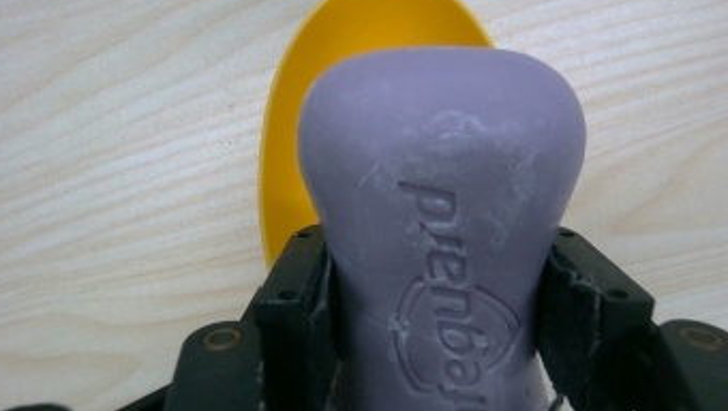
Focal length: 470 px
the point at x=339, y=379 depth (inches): 3
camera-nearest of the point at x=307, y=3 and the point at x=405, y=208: point at x=405, y=208
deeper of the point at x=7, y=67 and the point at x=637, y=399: point at x=7, y=67
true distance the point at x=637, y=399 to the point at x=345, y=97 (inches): 3
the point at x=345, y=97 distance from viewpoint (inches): 3
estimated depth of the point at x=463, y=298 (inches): 3
